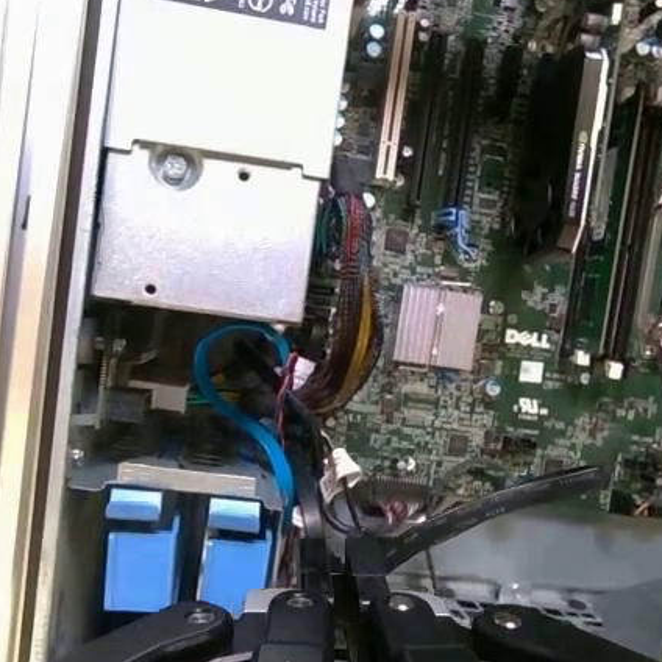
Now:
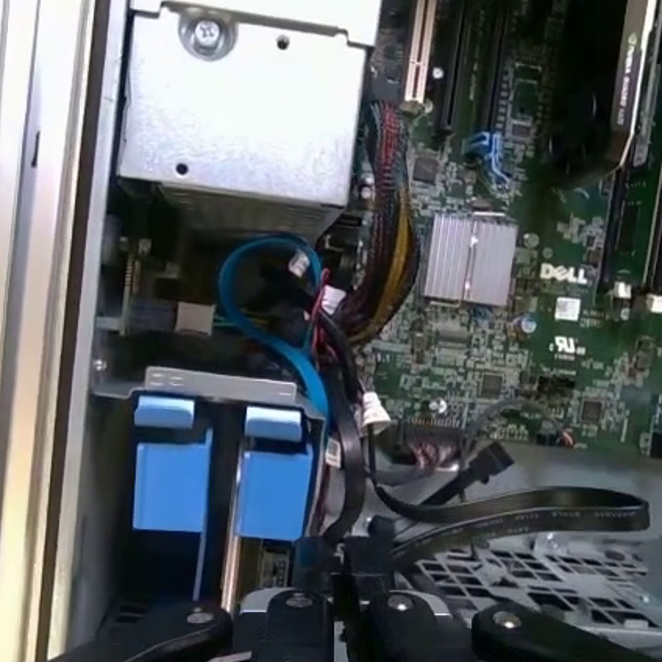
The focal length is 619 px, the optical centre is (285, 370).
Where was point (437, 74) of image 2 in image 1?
[407, 152]
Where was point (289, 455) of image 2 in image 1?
[249, 542]
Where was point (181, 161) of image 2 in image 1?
[150, 282]
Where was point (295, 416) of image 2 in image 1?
[255, 507]
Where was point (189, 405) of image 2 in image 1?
[157, 498]
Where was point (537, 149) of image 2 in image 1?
[503, 221]
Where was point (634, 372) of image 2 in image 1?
[594, 432]
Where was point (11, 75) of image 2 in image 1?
[3, 145]
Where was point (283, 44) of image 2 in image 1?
[244, 176]
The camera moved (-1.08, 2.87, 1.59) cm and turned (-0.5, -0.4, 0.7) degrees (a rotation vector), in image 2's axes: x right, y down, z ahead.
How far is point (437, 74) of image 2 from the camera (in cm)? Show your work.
In image 1: (407, 152)
Lens distortion: small
Corrected for the turn = (407, 152) rotated by (0.5, 0.4, -0.7) degrees = (409, 144)
Disparity in y = 144 - 74 = 70 px
Pixels from centre = 144 - 370 = -226 px
Depth = (focal length * move down - pixels from centre * move ahead) / disparity = (619 * 2.87 - (-226) * 1.59) / 70 = (1776.53 - (-359.34)) / 70 = 2135.87 / 70 = 30.5 cm
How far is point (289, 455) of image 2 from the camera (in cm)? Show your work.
In image 1: (249, 542)
Lens distortion: small
Corrected for the turn = (249, 542) rotated by (0.5, 0.4, -0.7) degrees = (255, 537)
Disparity in y = 537 - 455 = 82 px
Pixels from centre = 537 - 370 = 167 px
Depth = (focal length * move down - pixels from centre * move ahead) / disparity = (619 * 2.87 - 167 * 1.59) / 82 = (1776.53 - 265.53) / 82 = 1511 / 82 = 18.4 cm
